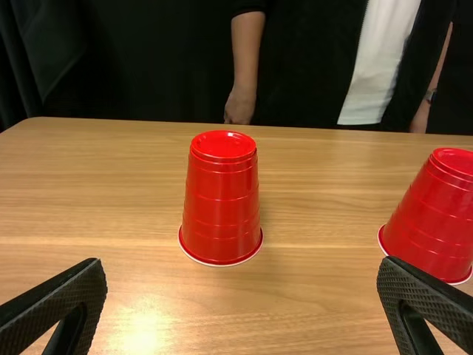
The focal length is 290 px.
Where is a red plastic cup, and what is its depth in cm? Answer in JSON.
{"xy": [220, 234], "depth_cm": 27.7}
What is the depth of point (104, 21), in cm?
57.8
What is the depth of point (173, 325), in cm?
23.4
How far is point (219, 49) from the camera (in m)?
0.64
